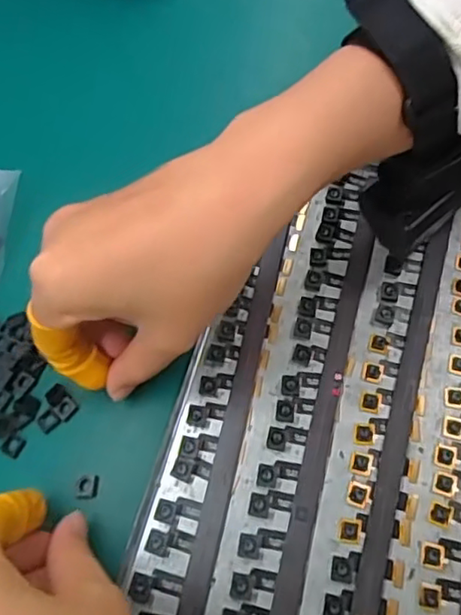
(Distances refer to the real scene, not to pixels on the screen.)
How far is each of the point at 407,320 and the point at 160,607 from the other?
6.24 inches

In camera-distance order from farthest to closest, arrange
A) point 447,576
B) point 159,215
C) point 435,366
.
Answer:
point 435,366 > point 447,576 > point 159,215

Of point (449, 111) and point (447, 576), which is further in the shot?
point (447, 576)

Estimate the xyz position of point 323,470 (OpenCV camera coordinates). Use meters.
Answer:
(0.041, 0.067, 0.274)

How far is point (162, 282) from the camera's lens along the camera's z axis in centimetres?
22.2

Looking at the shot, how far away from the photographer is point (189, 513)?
27.8 centimetres

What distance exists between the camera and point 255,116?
229 millimetres

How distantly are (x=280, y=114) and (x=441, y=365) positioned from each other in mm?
140

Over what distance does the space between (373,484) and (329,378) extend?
0.154 feet

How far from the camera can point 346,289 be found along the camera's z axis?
0.982 ft

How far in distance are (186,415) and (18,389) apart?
83 mm

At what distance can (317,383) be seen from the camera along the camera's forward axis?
0.286 m

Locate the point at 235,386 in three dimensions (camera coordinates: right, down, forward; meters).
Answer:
(0.003, 0.035, 0.293)

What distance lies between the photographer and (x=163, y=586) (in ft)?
0.886

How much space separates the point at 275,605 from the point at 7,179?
0.238 meters

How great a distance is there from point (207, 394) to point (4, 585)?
0.113 m

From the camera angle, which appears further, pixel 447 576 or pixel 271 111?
pixel 447 576

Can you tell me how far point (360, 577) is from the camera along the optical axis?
0.849ft

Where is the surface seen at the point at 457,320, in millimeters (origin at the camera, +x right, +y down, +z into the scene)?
(109, 5, 284)

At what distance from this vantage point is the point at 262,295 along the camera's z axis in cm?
30.3

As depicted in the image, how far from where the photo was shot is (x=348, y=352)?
11.34 inches

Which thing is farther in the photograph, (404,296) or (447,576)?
(404,296)

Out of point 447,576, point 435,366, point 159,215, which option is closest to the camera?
point 159,215
